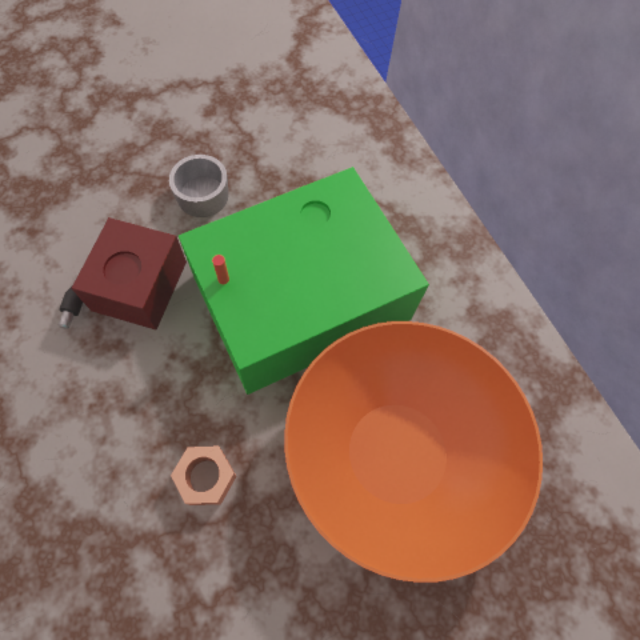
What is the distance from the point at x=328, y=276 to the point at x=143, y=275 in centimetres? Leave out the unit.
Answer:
14.4
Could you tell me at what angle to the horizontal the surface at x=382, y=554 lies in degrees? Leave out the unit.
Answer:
54
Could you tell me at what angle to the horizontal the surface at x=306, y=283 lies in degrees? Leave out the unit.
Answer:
0
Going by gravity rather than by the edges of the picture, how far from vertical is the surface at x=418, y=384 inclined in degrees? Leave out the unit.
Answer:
49
